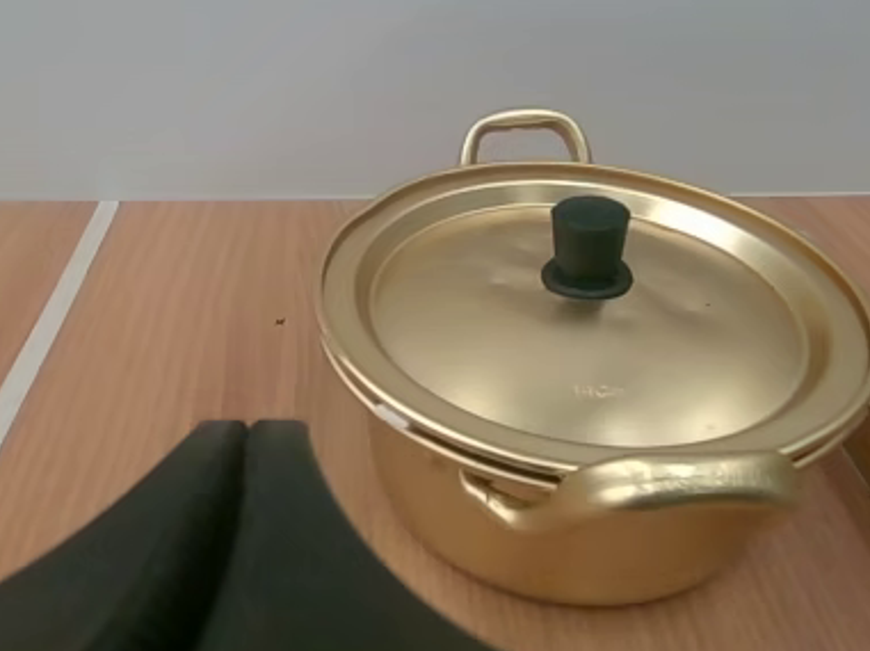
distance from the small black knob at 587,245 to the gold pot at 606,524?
3.2 inches
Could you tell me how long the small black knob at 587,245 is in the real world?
1.3 inches
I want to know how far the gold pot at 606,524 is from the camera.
8.8 inches
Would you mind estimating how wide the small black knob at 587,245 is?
0.8 inches
